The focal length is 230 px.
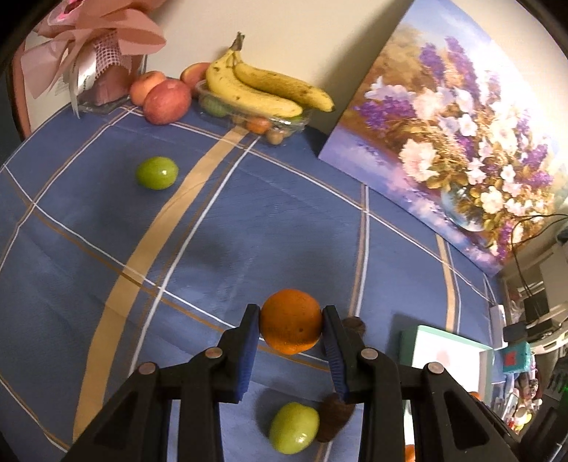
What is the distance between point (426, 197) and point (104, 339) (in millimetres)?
501

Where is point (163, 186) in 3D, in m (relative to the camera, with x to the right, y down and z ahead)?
(-0.132, -0.051, 0.220)

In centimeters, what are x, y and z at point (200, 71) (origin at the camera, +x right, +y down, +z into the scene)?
(-14.1, -27.5, 29.4)

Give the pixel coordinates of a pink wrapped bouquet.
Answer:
(93, 47)

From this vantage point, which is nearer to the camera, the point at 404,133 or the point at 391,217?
the point at 404,133

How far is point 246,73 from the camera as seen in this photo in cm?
29.3

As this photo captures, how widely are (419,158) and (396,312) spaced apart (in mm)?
251

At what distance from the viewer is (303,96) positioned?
298mm

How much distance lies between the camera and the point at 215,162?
27.6 centimetres

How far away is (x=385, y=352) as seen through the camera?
0.220 metres

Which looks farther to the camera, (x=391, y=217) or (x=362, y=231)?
(x=391, y=217)

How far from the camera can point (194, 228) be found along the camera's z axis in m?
0.219

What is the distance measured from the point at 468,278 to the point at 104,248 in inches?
24.71

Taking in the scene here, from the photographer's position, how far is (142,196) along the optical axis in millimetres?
215

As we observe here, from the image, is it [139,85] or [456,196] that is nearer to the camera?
[139,85]

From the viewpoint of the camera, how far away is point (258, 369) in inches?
6.75

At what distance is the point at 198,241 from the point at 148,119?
226 millimetres

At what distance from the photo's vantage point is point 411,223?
1.206 feet
